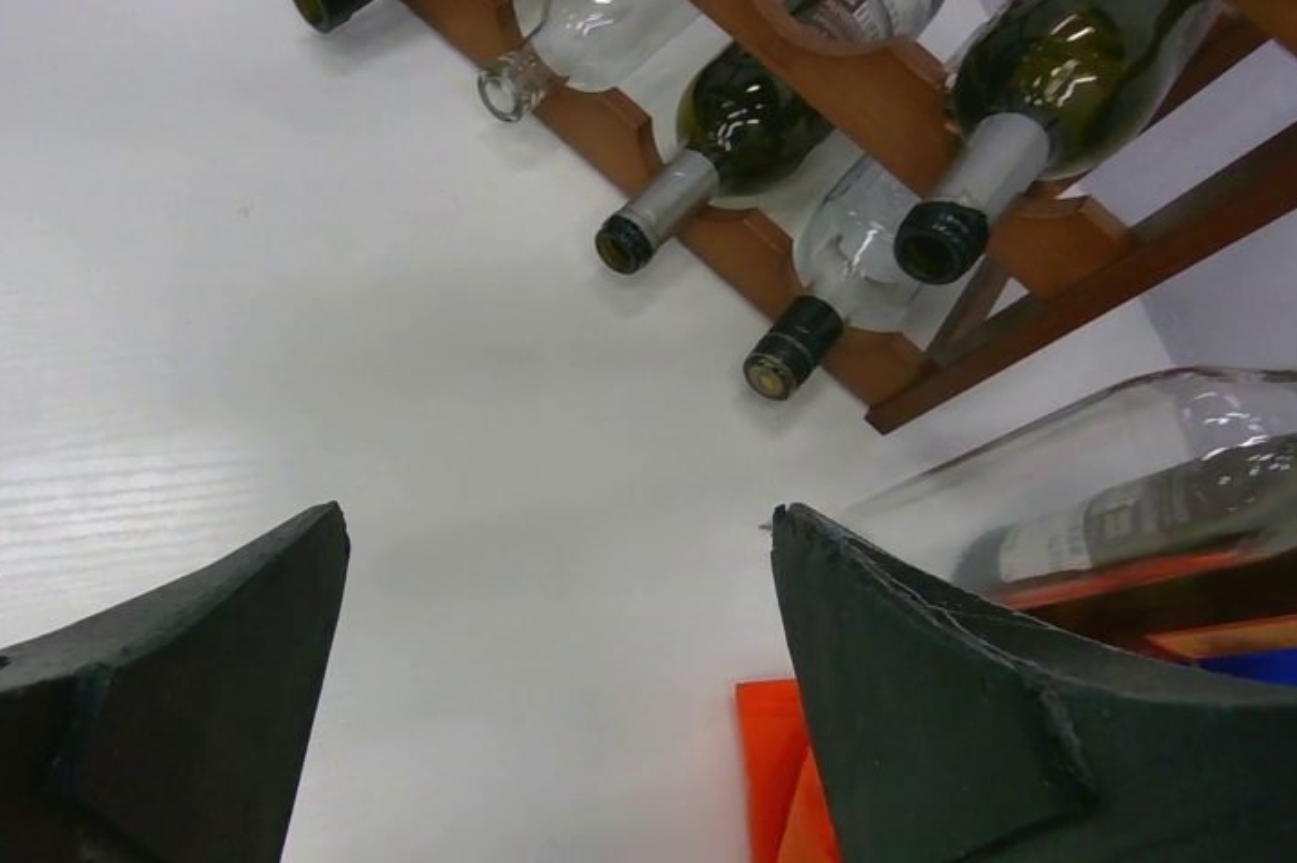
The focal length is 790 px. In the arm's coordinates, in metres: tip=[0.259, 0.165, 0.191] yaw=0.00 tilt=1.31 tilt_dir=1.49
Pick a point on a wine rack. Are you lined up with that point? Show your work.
Wine rack: pixel (1085, 260)
Where the gripper would land, going straight down: (418, 648)
Offset right in the picture ~ 0.224 m
Offset up in the picture ~ 0.136 m
Picture right, in the arm's axes = (cos(yaw), sin(yaw)) = (cos(0.00), sin(0.00)) = (1.000, 0.000)
Picture up, in the arm's axes = (-sin(yaw), cos(yaw)) = (0.000, 1.000)
Move = offset right * picture right + offset up * picture up = 0.224 * (1.000, 0.000) + 0.136 * (0.000, 1.000) = (0.224, 0.136) m
Target = tip + move = (0.259, 0.165) + (0.224, 0.136) = (0.483, 0.301) m
Distance to move = sqrt(0.224**2 + 0.136**2) = 0.262 m
Lined up (within 0.02 m)? 0.262 >= 0.02, so no
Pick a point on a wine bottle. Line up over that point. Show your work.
Wine bottle: pixel (860, 290)
Where the gripper would land, going straight down: (418, 648)
Offset right in the picture ~ 0.199 m
Offset up in the picture ~ 0.176 m
Picture right, in the arm's axes = (cos(yaw), sin(yaw)) = (cos(0.00), sin(0.00)) = (1.000, 0.000)
Picture up, in the arm's axes = (-sin(yaw), cos(yaw)) = (0.000, 1.000)
Move = offset right * picture right + offset up * picture up = 0.199 * (1.000, 0.000) + 0.176 * (0.000, 1.000) = (0.199, 0.176) m
Target = tip + move = (0.259, 0.165) + (0.199, 0.176) = (0.458, 0.341) m
Distance to move = sqrt(0.199**2 + 0.176**2) = 0.266 m
Lined up to begin with (within 0.02 m)? 0.266 >= 0.02, so no
